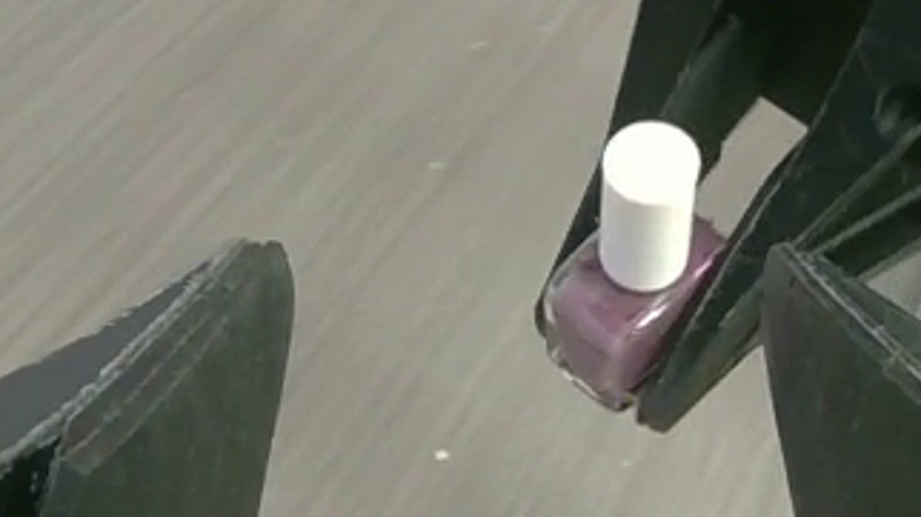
Query: is the bottle on the right or left of the robot hand in this shot?
Result: Right
Query: Does the white cap at (650, 158) have to be shifted right or left in the frame to come in line with the gripper?
Result: Left
Query: In the direction the gripper is pointing, would moving 2cm take the fingertips beyond the white cap at (650, 158)? Return a boolean.
Result: False
